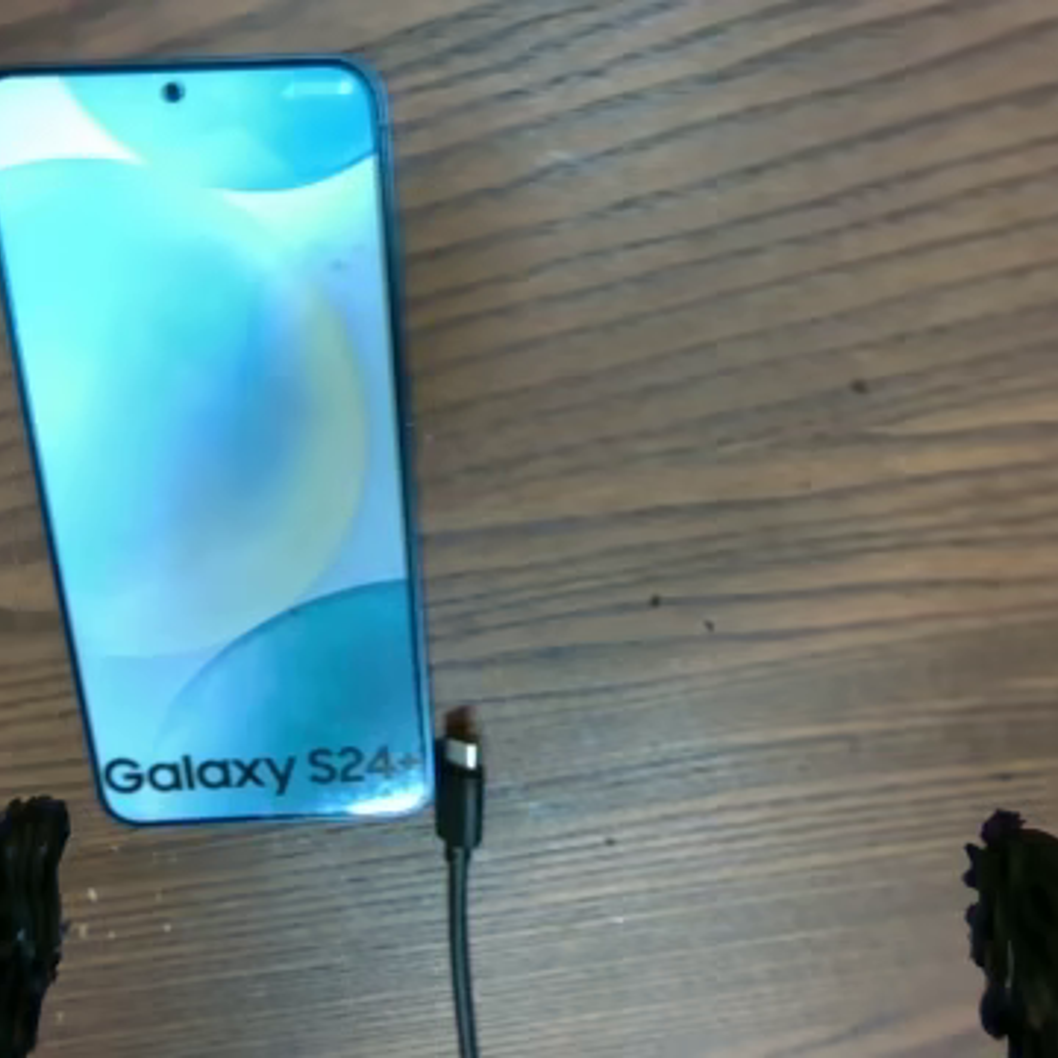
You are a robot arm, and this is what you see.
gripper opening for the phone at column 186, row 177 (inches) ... 3
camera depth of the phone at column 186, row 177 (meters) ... 0.17
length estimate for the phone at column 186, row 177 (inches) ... 6
